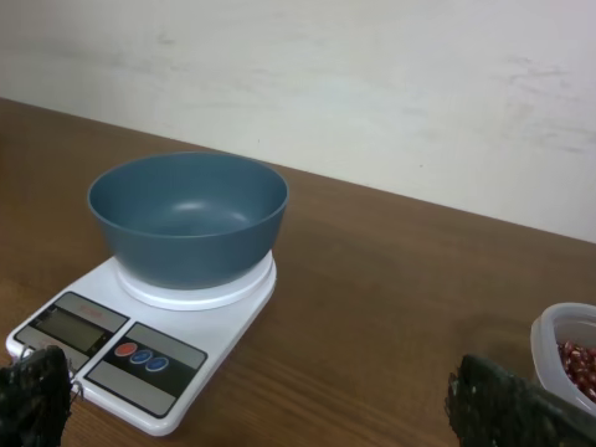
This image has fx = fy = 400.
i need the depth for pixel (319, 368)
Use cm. About 32.0 cm.
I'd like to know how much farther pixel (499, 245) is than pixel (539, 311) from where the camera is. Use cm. About 11.0 cm.
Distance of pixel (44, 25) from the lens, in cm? About 74.8 cm.
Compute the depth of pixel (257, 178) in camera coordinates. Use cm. About 39.7 cm.
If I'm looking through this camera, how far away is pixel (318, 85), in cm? About 60.5 cm.
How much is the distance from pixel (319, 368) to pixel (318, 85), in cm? About 42.9 cm.
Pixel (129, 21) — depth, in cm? About 67.4 cm.
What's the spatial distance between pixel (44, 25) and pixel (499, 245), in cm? About 88.8 cm.
